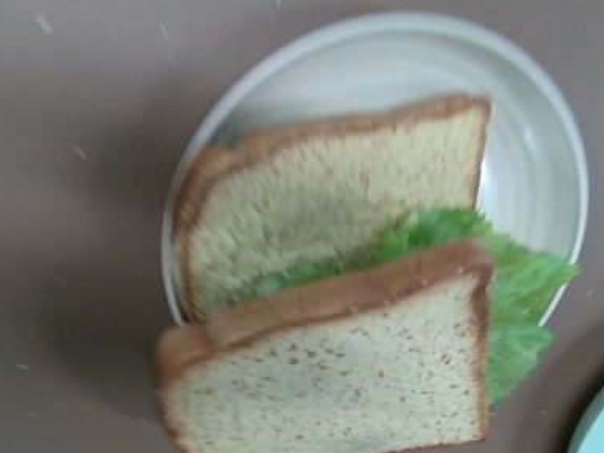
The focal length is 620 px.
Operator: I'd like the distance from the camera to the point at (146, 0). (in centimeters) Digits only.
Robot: 25
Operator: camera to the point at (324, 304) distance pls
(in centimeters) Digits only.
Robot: 22
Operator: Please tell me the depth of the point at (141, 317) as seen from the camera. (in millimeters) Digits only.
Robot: 296
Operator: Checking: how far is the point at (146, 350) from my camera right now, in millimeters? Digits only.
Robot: 303
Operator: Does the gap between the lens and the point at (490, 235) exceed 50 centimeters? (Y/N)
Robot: N.
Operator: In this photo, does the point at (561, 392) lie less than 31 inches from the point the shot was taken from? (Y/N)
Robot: Y.
